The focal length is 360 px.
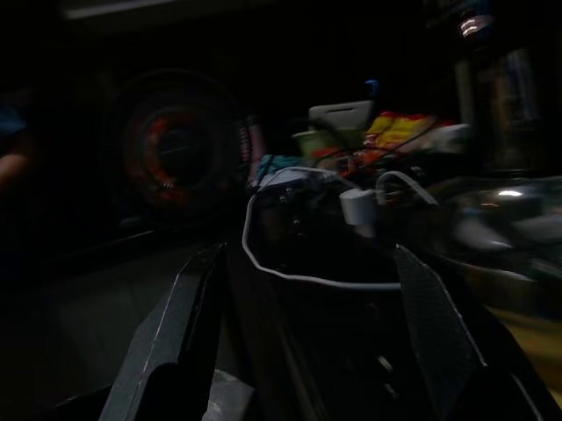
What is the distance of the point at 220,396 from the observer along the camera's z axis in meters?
0.835

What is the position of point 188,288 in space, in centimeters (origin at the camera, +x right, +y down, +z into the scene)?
(-2.1, 1.9, 8.1)

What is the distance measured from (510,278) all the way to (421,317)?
11.3 centimetres

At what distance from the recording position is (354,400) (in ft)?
0.677

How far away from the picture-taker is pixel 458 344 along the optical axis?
0.072 m

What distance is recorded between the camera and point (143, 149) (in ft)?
2.608

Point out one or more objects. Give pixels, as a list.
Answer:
- white cable (290, 276)

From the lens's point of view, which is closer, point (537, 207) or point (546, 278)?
point (546, 278)

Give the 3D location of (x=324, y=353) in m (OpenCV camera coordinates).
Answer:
(0.030, 0.106, 0.254)

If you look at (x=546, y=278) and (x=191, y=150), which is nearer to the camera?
(x=546, y=278)

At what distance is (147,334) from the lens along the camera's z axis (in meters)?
0.071

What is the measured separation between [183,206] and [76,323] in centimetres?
42.3

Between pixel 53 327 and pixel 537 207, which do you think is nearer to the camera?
pixel 537 207

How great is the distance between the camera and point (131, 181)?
79.8 centimetres

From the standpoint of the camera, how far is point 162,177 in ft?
2.624

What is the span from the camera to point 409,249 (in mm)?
107

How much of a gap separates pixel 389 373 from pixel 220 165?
652 mm

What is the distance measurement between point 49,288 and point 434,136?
94.2 cm
